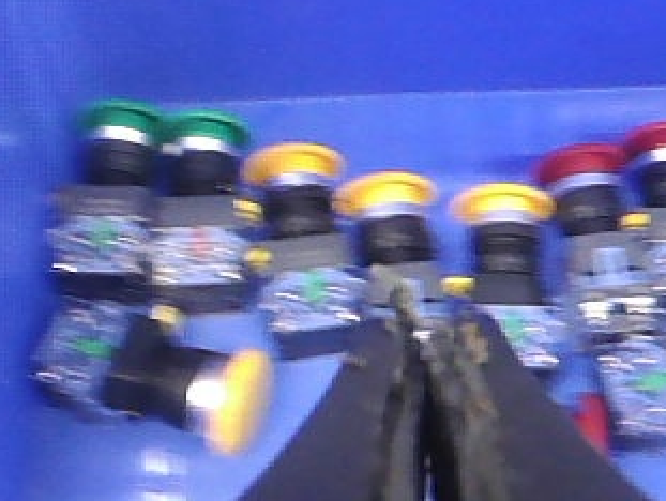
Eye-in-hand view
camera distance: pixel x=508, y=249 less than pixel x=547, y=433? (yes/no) no
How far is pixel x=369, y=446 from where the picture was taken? 8.6 cm
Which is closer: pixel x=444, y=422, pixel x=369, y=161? pixel x=444, y=422
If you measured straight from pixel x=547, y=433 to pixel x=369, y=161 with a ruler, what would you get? 36.3 cm
